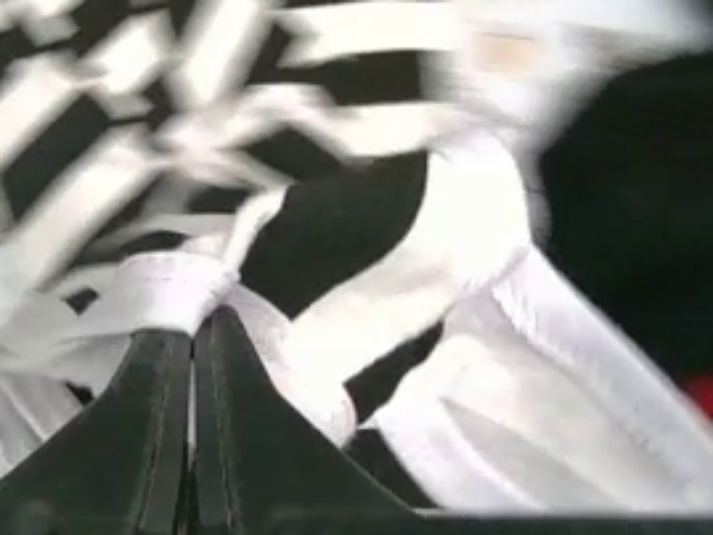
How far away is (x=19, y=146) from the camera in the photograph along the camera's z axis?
356 mm

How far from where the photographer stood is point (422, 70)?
15.00 inches

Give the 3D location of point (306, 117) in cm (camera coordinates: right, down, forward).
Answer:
(-1.8, -5.4, 37.4)

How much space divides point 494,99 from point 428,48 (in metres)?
0.030

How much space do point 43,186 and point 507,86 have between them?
170 millimetres

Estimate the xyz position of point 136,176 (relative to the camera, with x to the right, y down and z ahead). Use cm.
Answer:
(-7.5, -3.1, 34.7)

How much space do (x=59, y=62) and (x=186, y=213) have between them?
0.074 m

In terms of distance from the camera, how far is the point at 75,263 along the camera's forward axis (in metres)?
0.352

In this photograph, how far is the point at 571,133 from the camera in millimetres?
373

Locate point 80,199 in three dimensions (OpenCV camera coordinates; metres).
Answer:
(-0.094, -0.023, 0.347)

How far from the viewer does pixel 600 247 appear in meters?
0.349

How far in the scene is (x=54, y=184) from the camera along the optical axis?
350mm

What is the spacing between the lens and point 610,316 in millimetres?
351

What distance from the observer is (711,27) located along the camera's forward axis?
1.287 ft

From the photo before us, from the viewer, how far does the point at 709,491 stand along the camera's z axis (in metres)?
0.278
